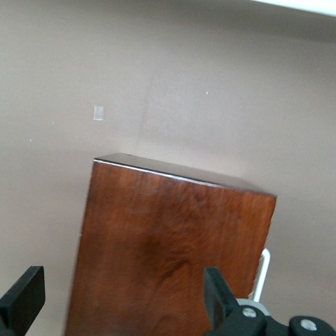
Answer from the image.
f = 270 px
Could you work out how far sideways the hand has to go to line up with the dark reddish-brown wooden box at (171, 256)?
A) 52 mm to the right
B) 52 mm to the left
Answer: A
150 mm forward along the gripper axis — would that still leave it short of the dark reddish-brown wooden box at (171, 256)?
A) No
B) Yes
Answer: B
